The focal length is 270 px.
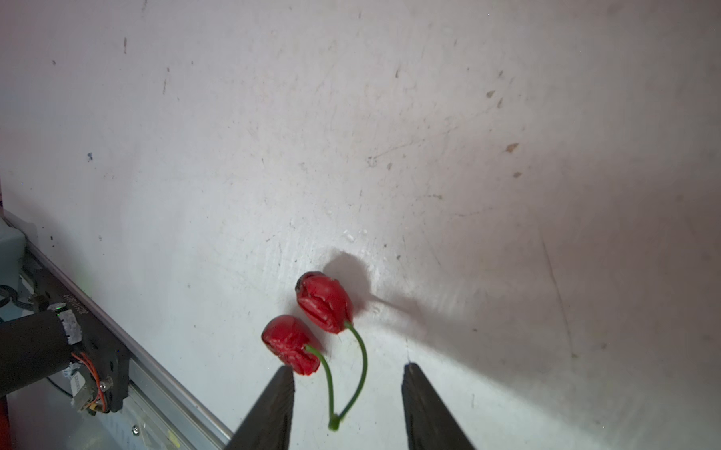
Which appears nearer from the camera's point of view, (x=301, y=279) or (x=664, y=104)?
(x=664, y=104)

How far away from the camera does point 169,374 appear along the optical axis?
22.4cm

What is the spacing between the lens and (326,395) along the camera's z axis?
0.153 meters

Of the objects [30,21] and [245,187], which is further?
[30,21]

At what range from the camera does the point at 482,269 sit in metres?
0.111

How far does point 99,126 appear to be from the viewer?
22.4cm

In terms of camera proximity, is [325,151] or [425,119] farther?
[325,151]

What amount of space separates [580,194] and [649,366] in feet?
0.189

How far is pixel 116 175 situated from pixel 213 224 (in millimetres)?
126

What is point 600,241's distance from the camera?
9.5cm

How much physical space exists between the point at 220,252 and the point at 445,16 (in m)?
0.172

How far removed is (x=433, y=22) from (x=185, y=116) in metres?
0.161

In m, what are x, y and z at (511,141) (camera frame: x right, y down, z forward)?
(0.055, -0.029, 0.102)

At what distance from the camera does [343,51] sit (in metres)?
0.124

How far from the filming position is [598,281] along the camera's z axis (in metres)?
0.096

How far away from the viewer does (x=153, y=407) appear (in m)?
0.245

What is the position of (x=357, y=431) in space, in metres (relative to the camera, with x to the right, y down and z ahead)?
(-0.002, 0.106, 0.147)
